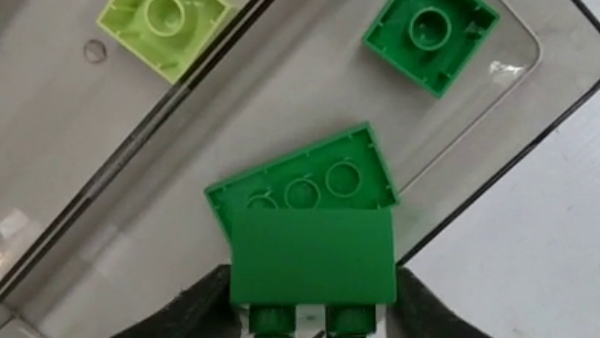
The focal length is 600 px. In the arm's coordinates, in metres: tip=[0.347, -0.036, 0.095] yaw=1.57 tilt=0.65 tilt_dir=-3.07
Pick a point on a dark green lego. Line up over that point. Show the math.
Dark green lego: pixel (310, 259)
Where the gripper would land: (309, 278)
Gap right in the image ≈ 0.003 m
Gap up in the image ≈ 0.016 m
Image right, in the arm's axes = (cos(yaw), sin(yaw)) = (cos(1.57), sin(1.57)) = (0.001, 1.000)
Image up, in the arm's axes = (-sin(yaw), cos(yaw)) = (-1.000, 0.001)
Move = gap right × image right + gap up × image up = 0.003 × (0.001, 1.000) + 0.016 × (-1.000, 0.001) = (-0.016, 0.003) m
Target = tip + move = (0.347, -0.036) + (-0.016, 0.003) = (0.331, -0.033) m
Distance to move = √((-0.016)² + 0.003²) = 0.016 m
Lined up before moving (within 0.02 m)? 0.016 < 0.02, so yes
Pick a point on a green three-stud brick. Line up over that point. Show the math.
Green three-stud brick: pixel (304, 179)
Where the gripper would land: (309, 278)
Gap right in the image ≈ -0.008 m
Gap up in the image ≈ 0.014 m
Image right, in the arm's axes = (cos(yaw), sin(yaw)) = (cos(1.57), sin(1.57)) = (0.001, 1.000)
Image up, in the arm's axes = (-sin(yaw), cos(yaw)) = (-1.000, 0.001)
Move = gap right × image right + gap up × image up = -0.008 × (0.001, 1.000) + 0.014 × (-1.000, 0.001) = (-0.014, -0.008) m
Target = tip + move = (0.347, -0.036) + (-0.014, -0.008) = (0.333, -0.044) m
Distance to move = √((-0.014)² + (-0.008)²) = 0.016 m
Lined up before moving (within 0.02 m)? 0.016 < 0.02, so yes
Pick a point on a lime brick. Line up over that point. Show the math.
Lime brick: pixel (165, 9)
Where the gripper would land: (309, 278)
Gap right in the image ≈ -0.051 m
Gap up in the image ≈ 0.070 m
Image right, in the arm's axes = (cos(yaw), sin(yaw)) = (cos(1.57), sin(1.57)) = (0.001, 1.000)
Image up, in the arm's axes = (-sin(yaw), cos(yaw)) = (-1.000, 0.001)
Move = gap right × image right + gap up × image up = -0.051 × (0.001, 1.000) + 0.070 × (-1.000, 0.001) = (-0.070, -0.051) m
Target = tip + move = (0.347, -0.036) + (-0.070, -0.051) = (0.277, -0.087) m
Distance to move = √((-0.070)² + (-0.051)²) = 0.087 m
Lined up before moving (within 0.02 m)? 0.087 ≥ 0.02, so no
